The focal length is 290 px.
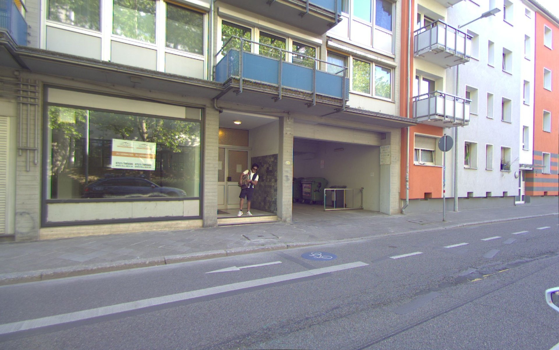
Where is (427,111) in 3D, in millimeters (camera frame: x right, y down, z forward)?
(5983, -2559, 11741)

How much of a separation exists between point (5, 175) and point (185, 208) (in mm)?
3821

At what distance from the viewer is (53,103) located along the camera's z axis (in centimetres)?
654

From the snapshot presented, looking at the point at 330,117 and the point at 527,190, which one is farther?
the point at 527,190

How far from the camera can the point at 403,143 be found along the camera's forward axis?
1228 centimetres

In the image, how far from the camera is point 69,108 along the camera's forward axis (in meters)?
6.90

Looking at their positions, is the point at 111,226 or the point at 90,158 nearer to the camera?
the point at 111,226

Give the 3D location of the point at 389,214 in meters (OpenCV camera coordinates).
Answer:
(4.43, 1.46, 11.73)

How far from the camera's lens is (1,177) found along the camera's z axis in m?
6.09

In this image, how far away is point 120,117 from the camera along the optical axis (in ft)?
25.6

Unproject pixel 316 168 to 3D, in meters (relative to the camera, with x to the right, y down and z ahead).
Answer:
(2.02, -0.48, 16.69)

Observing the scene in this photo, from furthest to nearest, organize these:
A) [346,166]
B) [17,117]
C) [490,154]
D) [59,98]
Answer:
1. [490,154]
2. [346,166]
3. [59,98]
4. [17,117]

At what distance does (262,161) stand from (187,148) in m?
2.65

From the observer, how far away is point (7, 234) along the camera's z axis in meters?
6.11

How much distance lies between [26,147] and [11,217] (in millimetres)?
1464

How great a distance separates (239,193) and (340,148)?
7506 millimetres

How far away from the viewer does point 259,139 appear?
10.8 m

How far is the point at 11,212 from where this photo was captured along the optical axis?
6.14 meters

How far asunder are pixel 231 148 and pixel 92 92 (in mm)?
5099

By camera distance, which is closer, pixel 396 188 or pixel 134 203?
pixel 134 203

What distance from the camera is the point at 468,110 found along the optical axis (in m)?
15.4

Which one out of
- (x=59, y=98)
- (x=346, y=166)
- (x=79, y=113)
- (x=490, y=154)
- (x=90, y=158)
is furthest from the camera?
(x=90, y=158)

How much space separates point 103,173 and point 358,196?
16.3m
